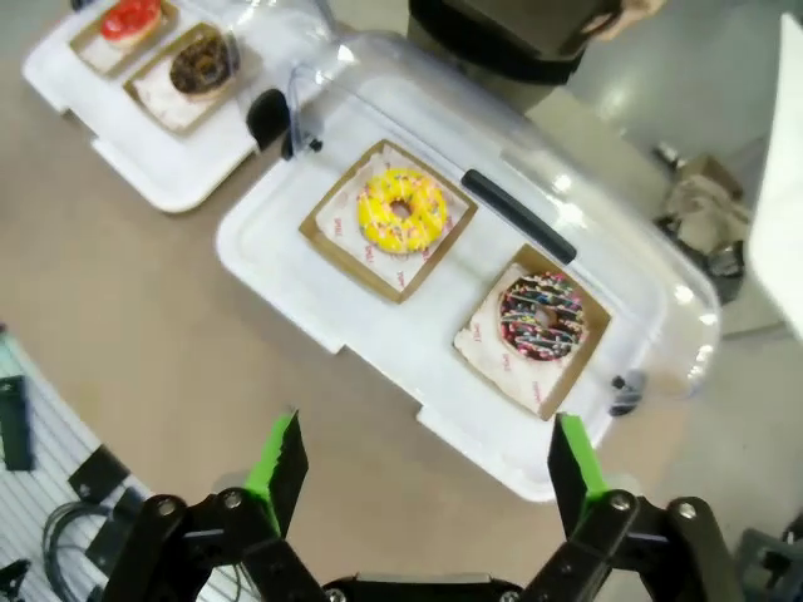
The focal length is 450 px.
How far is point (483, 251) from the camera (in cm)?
49.4
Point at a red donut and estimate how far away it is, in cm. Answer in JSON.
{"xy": [132, 19], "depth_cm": 46.4}
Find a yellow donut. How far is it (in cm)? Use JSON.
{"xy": [399, 191], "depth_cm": 46.5}
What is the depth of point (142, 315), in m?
0.437
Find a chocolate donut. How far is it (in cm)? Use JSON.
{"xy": [542, 320], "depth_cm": 46.1}
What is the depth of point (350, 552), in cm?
42.2
